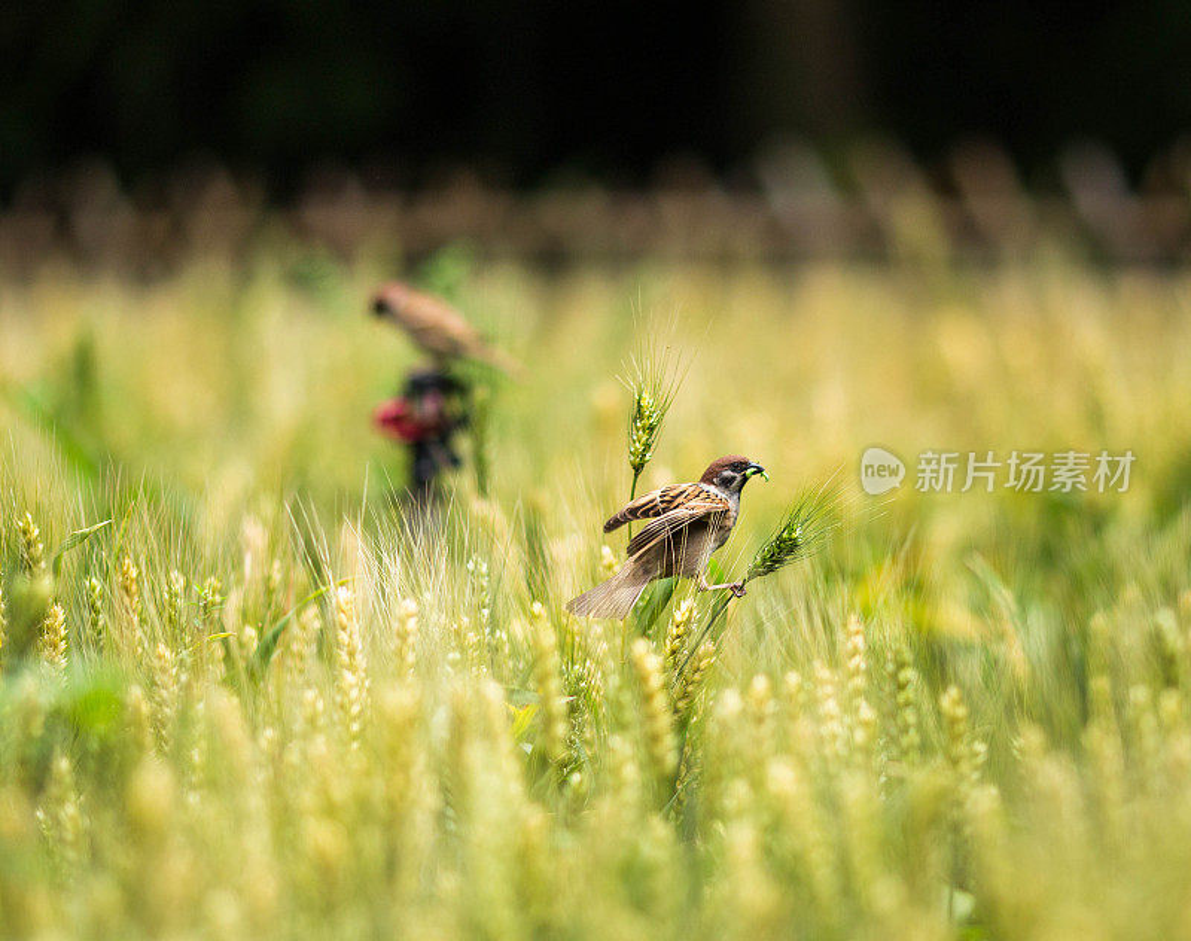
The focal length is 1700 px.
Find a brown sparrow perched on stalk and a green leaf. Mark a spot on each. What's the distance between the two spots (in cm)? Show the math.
Brown sparrow perched on stalk: pixel (673, 536), depth ≈ 93.0 cm
Green leaf: pixel (280, 629), depth ≈ 101.0 cm
Gap across the image ≈ 23.8 cm
Depth gap = 101.0 - 93.0 = 8.0 cm
Total distance = √(gap across the image² + depth gap²) = √(23.8² + 8.0²) = 25.1 cm
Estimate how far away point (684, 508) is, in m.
0.91
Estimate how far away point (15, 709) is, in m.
0.87
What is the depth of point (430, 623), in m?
0.94
